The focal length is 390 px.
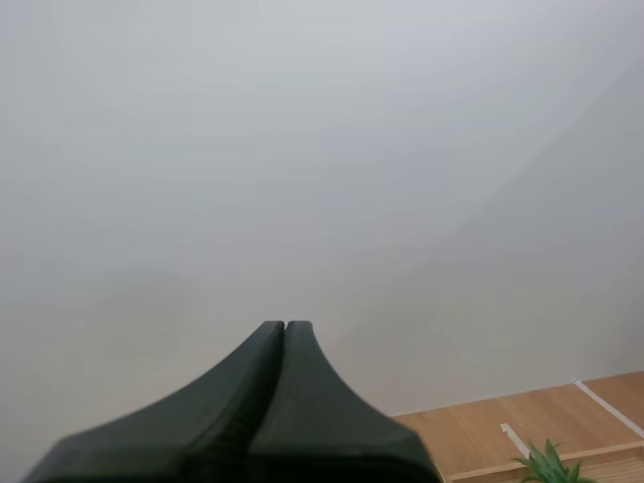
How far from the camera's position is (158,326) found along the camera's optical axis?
1.742ft

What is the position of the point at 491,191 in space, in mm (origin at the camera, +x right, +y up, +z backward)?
(227, 68, -545)

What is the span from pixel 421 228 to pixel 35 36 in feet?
1.67

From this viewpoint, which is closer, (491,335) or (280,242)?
(280,242)

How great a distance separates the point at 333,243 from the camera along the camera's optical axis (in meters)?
0.53

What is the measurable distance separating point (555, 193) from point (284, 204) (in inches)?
15.26

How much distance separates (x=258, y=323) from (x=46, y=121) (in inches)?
14.03

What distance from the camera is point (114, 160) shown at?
470 mm

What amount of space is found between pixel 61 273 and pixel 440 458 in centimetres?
55.3

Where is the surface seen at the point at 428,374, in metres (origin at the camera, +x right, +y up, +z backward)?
(0.154, -0.209, -0.605)

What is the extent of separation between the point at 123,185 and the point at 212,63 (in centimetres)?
18.4

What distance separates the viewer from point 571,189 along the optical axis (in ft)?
1.83

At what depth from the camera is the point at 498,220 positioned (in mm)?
557

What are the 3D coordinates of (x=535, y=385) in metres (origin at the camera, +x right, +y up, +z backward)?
(0.340, -0.240, -0.637)

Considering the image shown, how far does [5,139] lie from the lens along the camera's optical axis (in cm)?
44.9

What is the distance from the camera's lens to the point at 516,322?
1.977ft

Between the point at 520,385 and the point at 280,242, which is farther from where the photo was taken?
the point at 520,385

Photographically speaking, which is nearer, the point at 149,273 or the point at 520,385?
the point at 149,273

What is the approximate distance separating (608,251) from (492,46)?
355 millimetres

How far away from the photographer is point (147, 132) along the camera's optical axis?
466mm

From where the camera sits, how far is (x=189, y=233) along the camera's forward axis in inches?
19.85
